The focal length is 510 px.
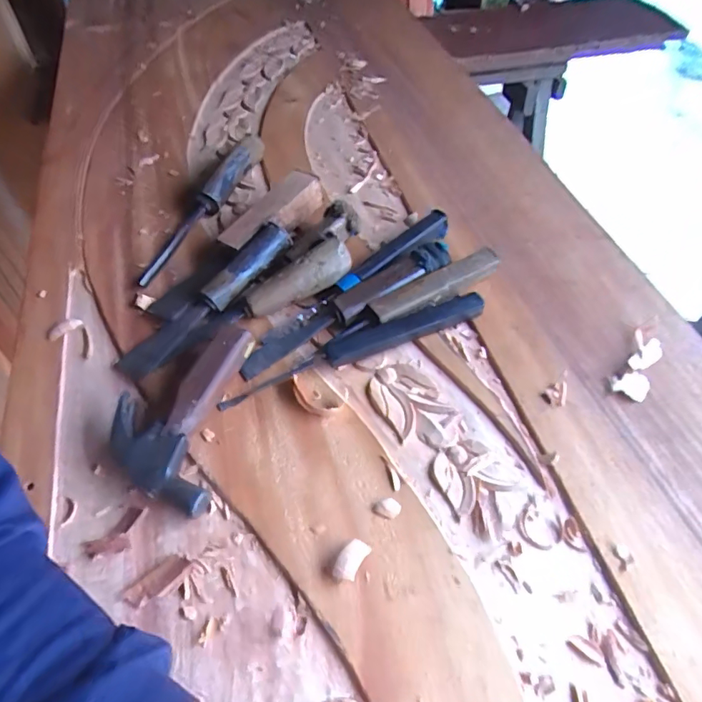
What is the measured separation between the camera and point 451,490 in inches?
14.69

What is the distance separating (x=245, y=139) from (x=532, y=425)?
45.0cm

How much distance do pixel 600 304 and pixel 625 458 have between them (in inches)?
6.04

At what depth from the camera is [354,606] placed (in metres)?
0.33

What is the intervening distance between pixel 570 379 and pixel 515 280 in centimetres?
12.1

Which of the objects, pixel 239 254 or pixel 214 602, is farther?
pixel 239 254

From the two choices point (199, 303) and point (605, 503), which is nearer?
point (605, 503)

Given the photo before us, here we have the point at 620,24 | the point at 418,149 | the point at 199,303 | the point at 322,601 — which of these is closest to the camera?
the point at 322,601

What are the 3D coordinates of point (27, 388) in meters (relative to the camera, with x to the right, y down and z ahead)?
(-0.276, 0.032, 0.432)

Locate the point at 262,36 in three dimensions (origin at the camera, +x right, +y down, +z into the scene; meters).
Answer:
(-0.138, -0.492, 0.793)

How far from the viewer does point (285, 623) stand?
1.030 ft

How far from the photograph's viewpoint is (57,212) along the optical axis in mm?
572

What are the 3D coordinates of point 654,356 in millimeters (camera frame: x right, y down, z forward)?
(256, 5, 427)

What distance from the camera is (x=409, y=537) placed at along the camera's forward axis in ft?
1.15

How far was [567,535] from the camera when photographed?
351mm

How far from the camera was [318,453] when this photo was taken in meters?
0.39

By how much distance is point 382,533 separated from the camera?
0.35m

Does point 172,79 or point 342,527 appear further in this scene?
point 172,79

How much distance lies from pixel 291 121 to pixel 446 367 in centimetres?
42.3

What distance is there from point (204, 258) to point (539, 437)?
0.36 metres

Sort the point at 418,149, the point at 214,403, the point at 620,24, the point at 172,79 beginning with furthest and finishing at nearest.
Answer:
1. the point at 620,24
2. the point at 172,79
3. the point at 418,149
4. the point at 214,403

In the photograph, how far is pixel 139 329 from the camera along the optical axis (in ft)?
1.52

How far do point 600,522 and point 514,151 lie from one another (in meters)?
0.41
